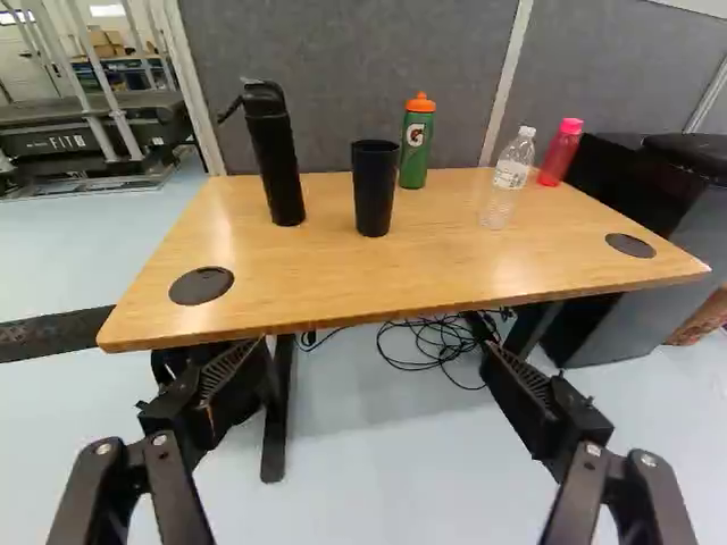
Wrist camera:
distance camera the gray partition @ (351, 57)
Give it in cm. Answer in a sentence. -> Relative to the camera, the gray partition @ (351, 57) sits at a depth of 69.5 centimeters.
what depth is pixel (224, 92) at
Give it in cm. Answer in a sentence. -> Pixel (224, 92) appears at a camera distance of 69.2 centimeters.
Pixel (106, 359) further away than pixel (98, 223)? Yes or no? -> No.
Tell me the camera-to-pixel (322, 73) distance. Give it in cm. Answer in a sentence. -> In camera coordinates, pixel (322, 73) has a depth of 70.6 centimeters.
